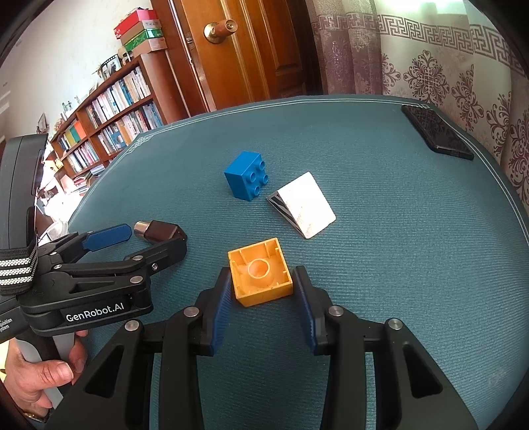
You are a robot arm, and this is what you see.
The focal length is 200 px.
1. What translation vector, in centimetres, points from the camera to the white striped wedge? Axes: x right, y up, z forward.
(3.2, 0.7, 14.1)
